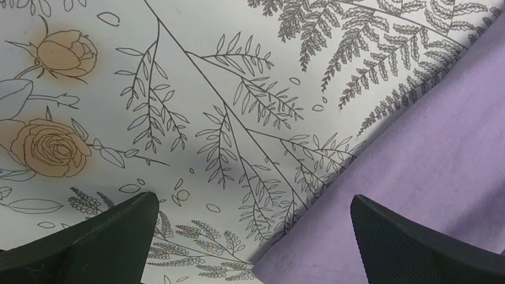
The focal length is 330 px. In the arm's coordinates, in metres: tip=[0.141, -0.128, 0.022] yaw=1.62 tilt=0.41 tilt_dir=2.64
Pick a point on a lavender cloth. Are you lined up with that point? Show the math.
Lavender cloth: at (449, 166)
Going straight down, the gripper lands at: (246, 188)
Gap right in the image ≈ 0.110 m
Gap up in the image ≈ 0.000 m
Image right, in the arm's axes = (cos(yaw), sin(yaw)) = (cos(1.62), sin(1.62)) = (-0.049, 0.999)
Image up, in the arm's axes = (-sin(yaw), cos(yaw)) = (-0.999, -0.049)
Move = gap right · image right + gap up · image up = 0.110 · (-0.049, 0.999) + 0.000 · (-0.999, -0.049) = (-0.005, 0.110) m
New position = tip + move = (0.141, -0.128) + (-0.005, 0.110) = (0.136, -0.018) m
Distance to move = √((-0.005)² + 0.110²) = 0.110 m
Lined up (within 0.02 m)? 0.110 ≥ 0.02, so no
